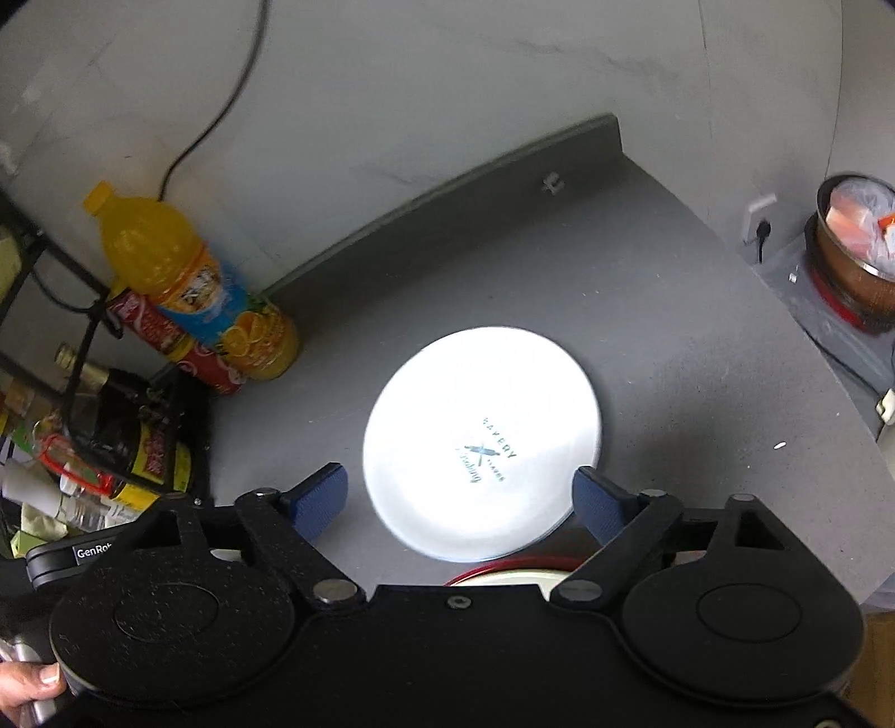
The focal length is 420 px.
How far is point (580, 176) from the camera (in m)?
0.404
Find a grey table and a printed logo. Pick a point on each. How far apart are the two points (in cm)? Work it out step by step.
Grey table: at (700, 336), depth ≈ 27.9 cm
Printed logo: at (484, 443), depth ≈ 29.9 cm
Difference across the image ≈ 18.3 cm
Depth difference = 29.9 - 27.9 = 2.0 cm
Straight-line distance = √(difference across the image² + depth difference²) = √(18.3² + 2.0²) = 18.4 cm
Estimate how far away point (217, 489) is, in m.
0.387
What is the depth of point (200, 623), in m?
0.041
